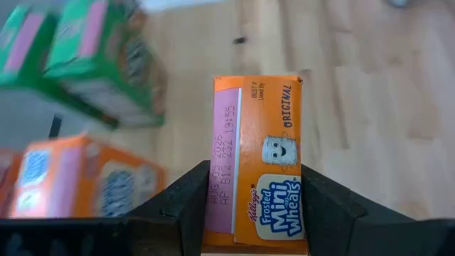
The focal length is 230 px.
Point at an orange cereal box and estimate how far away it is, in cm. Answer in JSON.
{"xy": [10, 157], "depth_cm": 16.5}
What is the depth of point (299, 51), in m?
0.440
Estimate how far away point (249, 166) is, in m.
0.084
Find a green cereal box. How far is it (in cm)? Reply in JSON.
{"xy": [98, 60], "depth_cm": 17.0}
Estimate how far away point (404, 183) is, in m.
0.336
